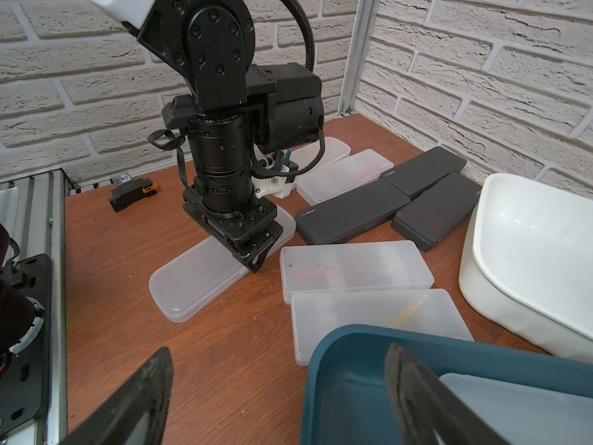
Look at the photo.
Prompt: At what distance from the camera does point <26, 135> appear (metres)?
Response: 0.393 metres.

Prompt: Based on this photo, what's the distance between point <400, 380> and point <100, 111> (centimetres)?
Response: 57.6 centimetres.

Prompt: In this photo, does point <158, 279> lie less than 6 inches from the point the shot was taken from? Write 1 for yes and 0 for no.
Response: 0

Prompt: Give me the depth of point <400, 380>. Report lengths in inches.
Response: 3.8 inches.

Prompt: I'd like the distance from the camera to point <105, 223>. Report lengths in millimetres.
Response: 377 millimetres.

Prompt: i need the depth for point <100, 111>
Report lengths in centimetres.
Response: 43.3 centimetres.

